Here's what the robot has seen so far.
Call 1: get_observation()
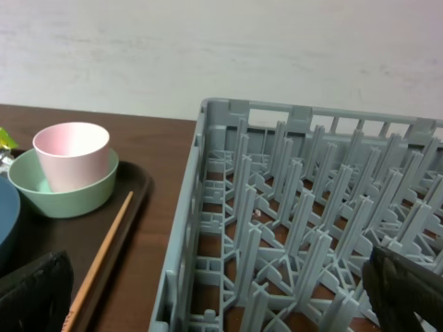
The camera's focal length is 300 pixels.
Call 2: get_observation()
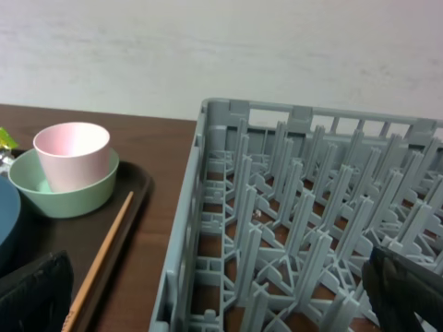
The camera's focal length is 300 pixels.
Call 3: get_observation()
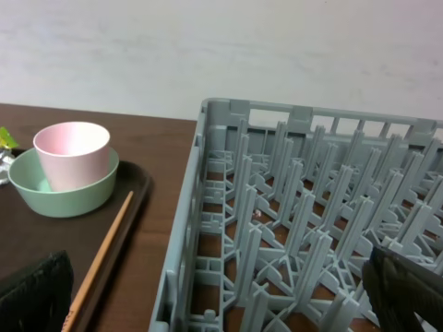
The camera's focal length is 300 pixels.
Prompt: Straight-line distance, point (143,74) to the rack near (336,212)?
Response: about 42.2 cm

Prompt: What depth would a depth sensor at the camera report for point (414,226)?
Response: about 29.8 cm

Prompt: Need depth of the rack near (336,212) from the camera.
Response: about 33.8 cm

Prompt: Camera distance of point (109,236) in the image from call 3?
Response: about 30.7 cm

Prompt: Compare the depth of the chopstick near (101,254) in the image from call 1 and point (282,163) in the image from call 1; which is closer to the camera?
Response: the chopstick near (101,254) in the image from call 1

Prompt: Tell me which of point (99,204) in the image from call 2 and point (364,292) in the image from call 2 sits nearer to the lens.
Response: point (364,292) in the image from call 2

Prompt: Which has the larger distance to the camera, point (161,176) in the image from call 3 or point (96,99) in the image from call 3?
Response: point (96,99) in the image from call 3

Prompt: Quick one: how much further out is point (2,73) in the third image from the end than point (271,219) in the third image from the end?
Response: about 19.6 cm

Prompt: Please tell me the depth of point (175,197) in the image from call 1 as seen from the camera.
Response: about 38.7 cm

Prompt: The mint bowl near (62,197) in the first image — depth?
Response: about 30.6 cm

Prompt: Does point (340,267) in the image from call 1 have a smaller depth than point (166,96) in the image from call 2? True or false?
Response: true

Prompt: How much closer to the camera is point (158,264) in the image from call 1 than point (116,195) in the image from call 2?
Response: 8.3 cm

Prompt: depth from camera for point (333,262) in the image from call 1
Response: about 30.3 cm

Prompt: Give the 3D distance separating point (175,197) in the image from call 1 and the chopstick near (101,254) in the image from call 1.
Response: about 12.3 cm

